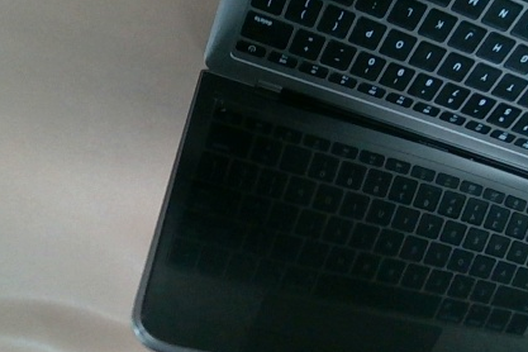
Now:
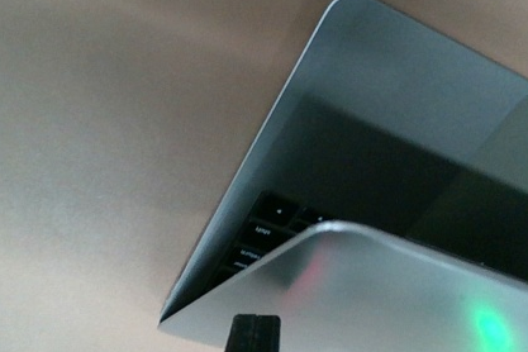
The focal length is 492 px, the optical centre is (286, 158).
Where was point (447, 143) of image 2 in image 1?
out of view
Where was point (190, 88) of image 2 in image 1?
out of view
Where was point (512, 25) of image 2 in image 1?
out of view
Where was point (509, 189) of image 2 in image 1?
out of view
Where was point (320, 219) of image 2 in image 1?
out of view
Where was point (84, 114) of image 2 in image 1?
out of view
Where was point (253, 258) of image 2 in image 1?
out of view
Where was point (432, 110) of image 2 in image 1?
out of view
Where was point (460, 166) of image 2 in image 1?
out of view
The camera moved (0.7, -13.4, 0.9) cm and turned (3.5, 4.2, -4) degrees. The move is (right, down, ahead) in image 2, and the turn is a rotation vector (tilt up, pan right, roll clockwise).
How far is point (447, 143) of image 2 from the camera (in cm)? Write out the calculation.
Match in image 1: out of view, so can't triangulate
Depth ≈ 20.2 cm
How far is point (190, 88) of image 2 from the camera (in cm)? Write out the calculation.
Match in image 1: out of view, so can't triangulate
Depth ≈ 19.1 cm
